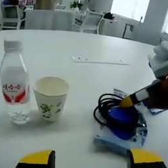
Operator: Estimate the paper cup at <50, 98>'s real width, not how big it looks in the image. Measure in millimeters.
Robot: about 60 mm
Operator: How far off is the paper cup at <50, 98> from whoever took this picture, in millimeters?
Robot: about 246 mm
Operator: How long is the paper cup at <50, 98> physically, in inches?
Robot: about 3.5 in
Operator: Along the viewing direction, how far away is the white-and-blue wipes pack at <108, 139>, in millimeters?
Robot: about 260 mm
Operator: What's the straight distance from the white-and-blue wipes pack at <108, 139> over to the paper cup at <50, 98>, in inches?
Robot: about 5.3 in
